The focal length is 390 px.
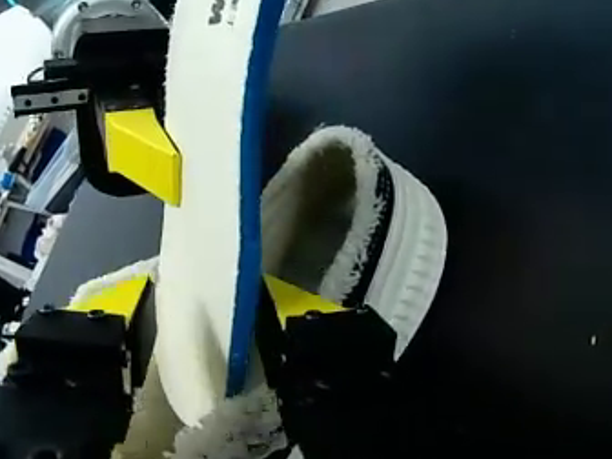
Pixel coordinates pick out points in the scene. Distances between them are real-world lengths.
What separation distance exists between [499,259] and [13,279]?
3.905 m

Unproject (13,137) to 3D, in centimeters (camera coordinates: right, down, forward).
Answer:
(-319.5, -89.3, 327.2)

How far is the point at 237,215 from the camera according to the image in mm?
91

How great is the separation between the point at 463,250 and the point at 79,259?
494 mm

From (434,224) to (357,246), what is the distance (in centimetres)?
3.2

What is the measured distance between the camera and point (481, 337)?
5.20 inches

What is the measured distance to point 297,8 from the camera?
1651mm

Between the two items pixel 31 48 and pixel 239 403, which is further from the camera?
pixel 31 48

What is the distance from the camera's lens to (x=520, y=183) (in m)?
0.139

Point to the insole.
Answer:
[232,22]

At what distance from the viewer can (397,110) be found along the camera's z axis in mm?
195

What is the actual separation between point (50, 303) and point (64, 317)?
54.5 cm

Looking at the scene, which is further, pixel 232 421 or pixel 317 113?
pixel 317 113

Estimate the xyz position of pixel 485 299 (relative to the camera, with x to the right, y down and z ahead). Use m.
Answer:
(0.070, 0.030, 0.136)

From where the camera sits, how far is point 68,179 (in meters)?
1.318

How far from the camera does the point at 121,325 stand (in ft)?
0.275

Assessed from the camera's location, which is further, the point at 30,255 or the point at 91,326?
the point at 30,255

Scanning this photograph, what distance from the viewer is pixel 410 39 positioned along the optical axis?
0.661 feet
